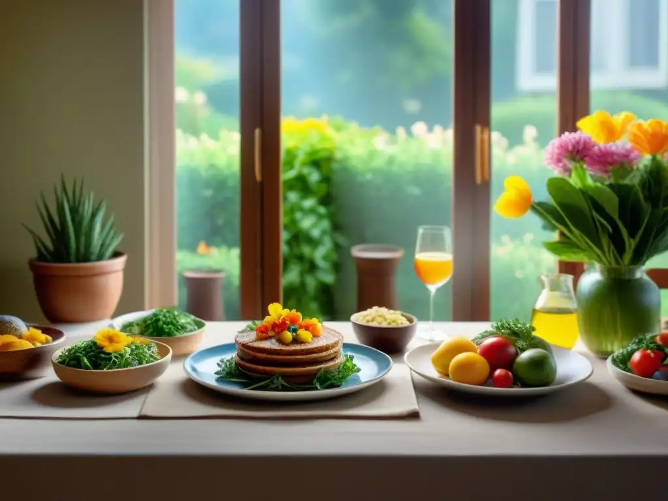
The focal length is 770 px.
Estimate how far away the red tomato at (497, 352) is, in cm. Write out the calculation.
Opposite edges: (478, 352), (517, 352)
Actual span ≈ 7.0 cm
Apparent span = 517 - 478 = 39 px
Distance from the camera = focal length * actual span / apparent span = 770 * 7.0 / 39 = 138.2 cm
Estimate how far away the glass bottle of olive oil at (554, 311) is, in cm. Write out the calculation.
Opposite edges: (560, 273), (560, 347)
Actual span ≈ 16.1 cm
Apparent span = 347 - 273 = 74 px
Distance from the camera = focal length * actual span / apparent span = 770 * 16.1 / 74 = 167.5 cm
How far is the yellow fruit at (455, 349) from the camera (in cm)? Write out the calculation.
Opposite edges: (434, 369), (470, 339)
Actual span ≈ 8.4 cm
Apparent span = sqrt((470 - 434)^2 + (369 - 339)^2) = 47 px
Distance from the camera = focal length * actual span / apparent span = 770 * 8.4 / 47 = 137.6 cm
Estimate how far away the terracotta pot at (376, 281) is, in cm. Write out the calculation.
Opposite edges: (366, 243), (365, 309)
Actual span ≈ 26.8 cm
Apparent span = sqrt((366 - 365)^2 + (309 - 243)^2) = 66 px
Distance from the camera = focal length * actual span / apparent span = 770 * 26.8 / 66 = 312.7 cm
